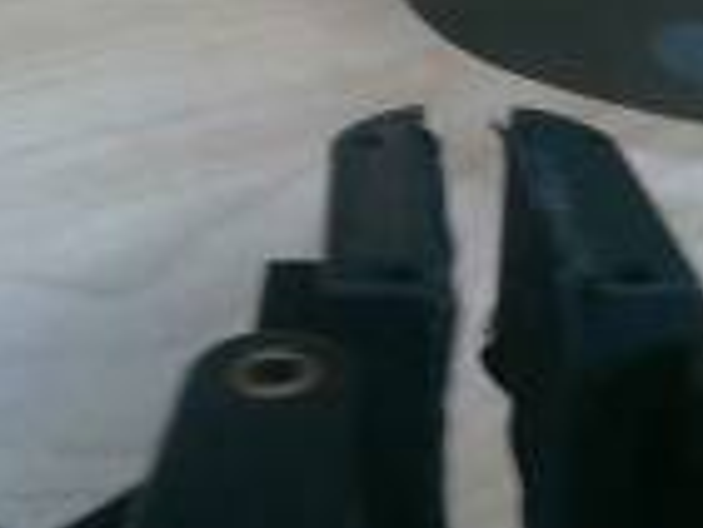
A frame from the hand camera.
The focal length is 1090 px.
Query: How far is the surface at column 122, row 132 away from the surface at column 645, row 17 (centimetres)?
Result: 8.8 centimetres
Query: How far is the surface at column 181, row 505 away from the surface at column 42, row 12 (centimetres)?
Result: 14.5 centimetres
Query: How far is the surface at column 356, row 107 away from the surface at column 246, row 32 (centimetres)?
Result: 2.4 centimetres
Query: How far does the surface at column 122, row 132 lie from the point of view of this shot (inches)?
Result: 7.1 inches
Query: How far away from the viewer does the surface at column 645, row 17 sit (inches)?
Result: 6.7 inches
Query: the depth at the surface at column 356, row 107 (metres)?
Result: 0.188 metres
